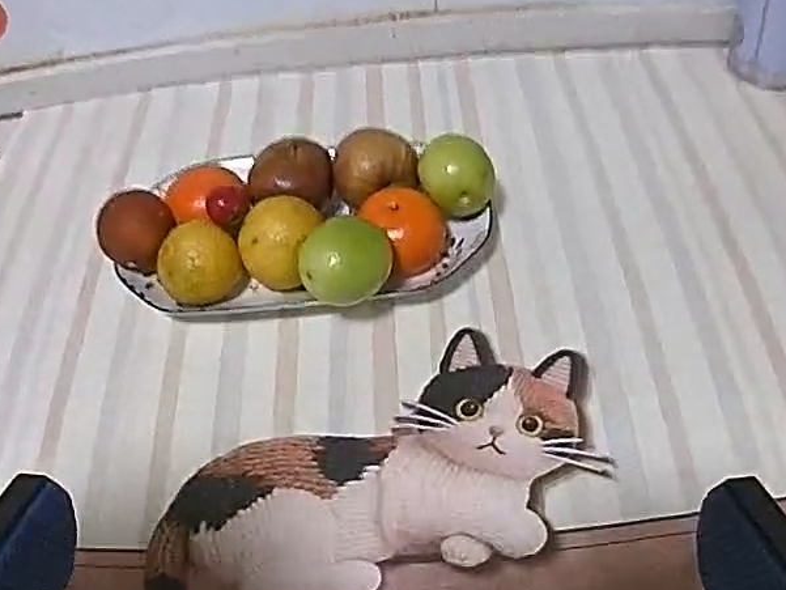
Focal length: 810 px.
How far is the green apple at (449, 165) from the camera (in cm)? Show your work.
Physical size ≈ 5.9 cm
Edge pixels: (427, 143), (488, 203)
Size in pixels = √((488 - 427)² + (203 - 143)²) = 86 px
Depth = focal length · physical size / size in pixels = 810 · 5.9 / 86 = 55.6 cm
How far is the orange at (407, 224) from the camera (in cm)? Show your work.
Physical size ≈ 6.1 cm
Edge pixels: (384, 189), (434, 264)
Size in pixels = √((434 - 384)² + (264 - 189)²) = 90 px
Depth = focal length · physical size / size in pixels = 810 · 6.1 / 90 = 54.9 cm
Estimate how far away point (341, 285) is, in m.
0.496
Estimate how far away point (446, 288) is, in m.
0.562
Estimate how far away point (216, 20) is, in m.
0.730
